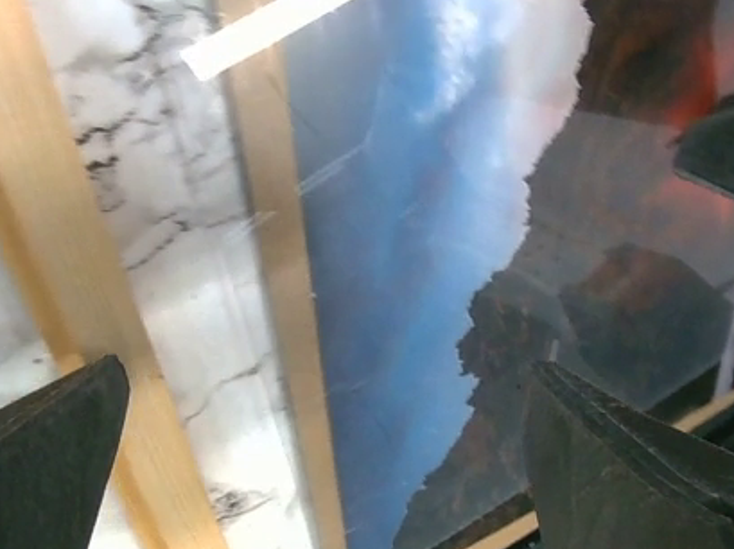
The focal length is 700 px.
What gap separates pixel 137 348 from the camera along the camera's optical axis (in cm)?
16.0

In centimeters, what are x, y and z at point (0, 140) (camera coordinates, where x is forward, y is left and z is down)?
(12.4, 6.6, -2.4)

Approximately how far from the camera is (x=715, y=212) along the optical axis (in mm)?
274

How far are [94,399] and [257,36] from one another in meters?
0.08

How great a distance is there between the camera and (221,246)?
172 millimetres

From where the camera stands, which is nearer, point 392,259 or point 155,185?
point 155,185

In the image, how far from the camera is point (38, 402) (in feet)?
0.37

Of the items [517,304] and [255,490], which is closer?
[255,490]

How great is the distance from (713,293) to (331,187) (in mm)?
200

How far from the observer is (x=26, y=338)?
0.16 m

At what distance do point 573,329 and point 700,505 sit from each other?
189mm

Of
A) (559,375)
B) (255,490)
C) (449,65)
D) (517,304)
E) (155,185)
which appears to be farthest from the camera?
(517,304)

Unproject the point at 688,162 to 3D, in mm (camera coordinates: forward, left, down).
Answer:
(177, -80, -28)

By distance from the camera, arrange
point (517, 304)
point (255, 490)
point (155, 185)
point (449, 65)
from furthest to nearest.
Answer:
1. point (517, 304)
2. point (255, 490)
3. point (449, 65)
4. point (155, 185)

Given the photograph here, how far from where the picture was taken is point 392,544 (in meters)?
0.26

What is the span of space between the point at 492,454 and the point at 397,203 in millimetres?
122

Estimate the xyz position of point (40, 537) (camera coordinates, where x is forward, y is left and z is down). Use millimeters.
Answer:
(106, 51, 41)

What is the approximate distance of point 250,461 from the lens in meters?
0.21

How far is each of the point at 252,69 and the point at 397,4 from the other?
0.04 meters

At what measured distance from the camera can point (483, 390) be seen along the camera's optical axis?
247mm

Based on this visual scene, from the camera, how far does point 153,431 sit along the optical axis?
0.17m

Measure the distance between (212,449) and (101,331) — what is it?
6.1 centimetres

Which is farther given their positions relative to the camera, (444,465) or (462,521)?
(462,521)
